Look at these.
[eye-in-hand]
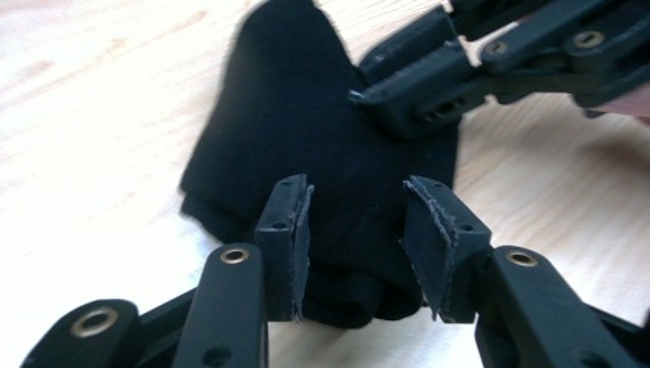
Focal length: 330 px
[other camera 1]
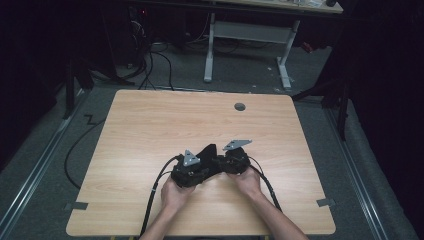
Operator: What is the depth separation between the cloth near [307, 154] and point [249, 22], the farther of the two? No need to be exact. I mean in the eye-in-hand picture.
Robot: Roughly 31 millimetres
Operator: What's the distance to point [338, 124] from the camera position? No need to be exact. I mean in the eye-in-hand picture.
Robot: Roughly 125 millimetres
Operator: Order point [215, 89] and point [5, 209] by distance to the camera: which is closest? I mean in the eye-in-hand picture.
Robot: Point [5, 209]
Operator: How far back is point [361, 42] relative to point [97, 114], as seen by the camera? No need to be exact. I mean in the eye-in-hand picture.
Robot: Roughly 50 millimetres
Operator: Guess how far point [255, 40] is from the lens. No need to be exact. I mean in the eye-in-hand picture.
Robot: Roughly 133 millimetres
